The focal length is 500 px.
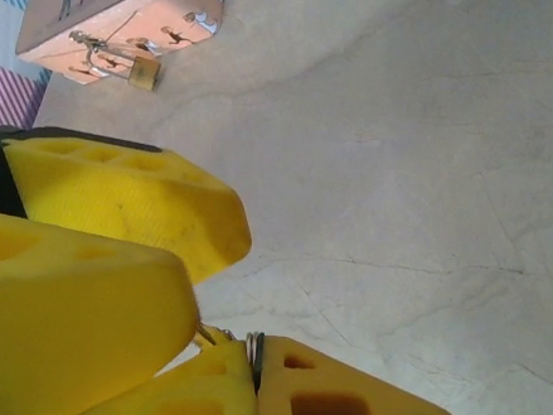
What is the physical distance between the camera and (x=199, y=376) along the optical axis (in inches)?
3.00

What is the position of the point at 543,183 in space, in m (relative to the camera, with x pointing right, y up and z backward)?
(0.139, 0.013, -0.264)

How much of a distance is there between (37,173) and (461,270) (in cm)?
23.1

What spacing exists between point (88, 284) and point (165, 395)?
19 millimetres

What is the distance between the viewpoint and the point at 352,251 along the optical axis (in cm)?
32.2

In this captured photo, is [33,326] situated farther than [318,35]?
No

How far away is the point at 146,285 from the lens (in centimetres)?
7.3

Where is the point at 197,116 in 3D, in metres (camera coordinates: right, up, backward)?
(-0.073, 0.083, -0.446)

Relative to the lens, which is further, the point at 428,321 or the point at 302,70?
the point at 302,70

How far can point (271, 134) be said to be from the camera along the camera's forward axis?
387 mm

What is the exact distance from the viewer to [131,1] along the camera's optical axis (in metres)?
0.41

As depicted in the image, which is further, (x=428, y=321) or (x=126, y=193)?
(x=428, y=321)

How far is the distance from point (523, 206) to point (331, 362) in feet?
0.73

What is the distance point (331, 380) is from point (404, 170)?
25.2cm

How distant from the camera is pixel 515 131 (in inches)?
10.91

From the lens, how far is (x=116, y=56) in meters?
0.50

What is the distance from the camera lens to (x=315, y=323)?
327mm
